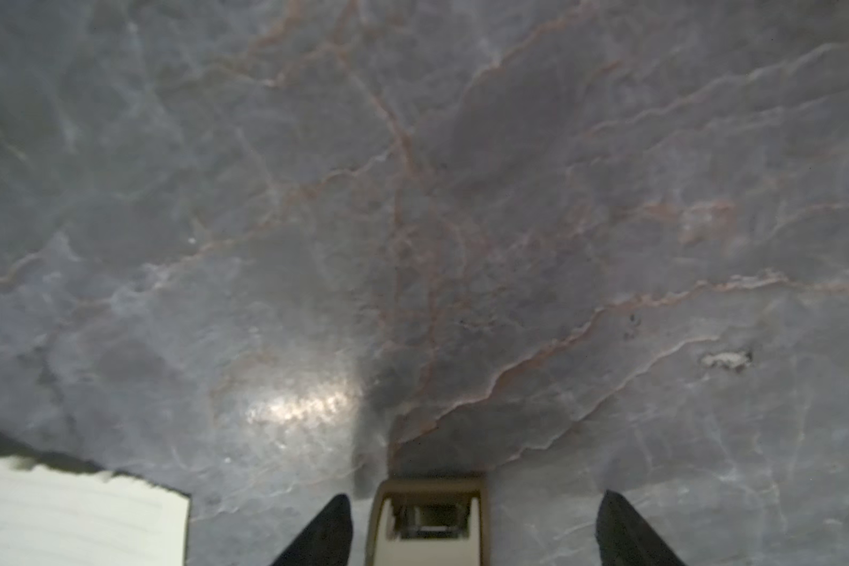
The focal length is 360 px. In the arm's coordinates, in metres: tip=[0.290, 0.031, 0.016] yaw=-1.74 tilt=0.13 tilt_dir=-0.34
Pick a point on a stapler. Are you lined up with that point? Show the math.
Stapler: at (426, 557)
Where the gripper would land: (476, 518)
Offset right in the image ≈ -0.011 m
Offset up in the image ≈ 0.009 m (as if seen from straight overhead; perspective puts the point's pixel below the landing spot)
Image right, in the arm's axes = (cos(yaw), sin(yaw)) = (cos(-1.74), sin(-1.74)) = (-0.168, -0.986)
Image up, in the arm's axes = (-sin(yaw), cos(yaw)) = (0.986, -0.168)
Move = offset right · image right + offset up · image up = -0.011 · (-0.168, -0.986) + 0.009 · (0.986, -0.168) = (0.011, 0.009) m
Target = tip + move = (0.290, 0.031) + (0.011, 0.009) = (0.301, 0.040) m
Distance to move = √(0.011² + 0.009²) = 0.014 m
Lined up (within 0.02 m)? 0.014 < 0.02, so yes
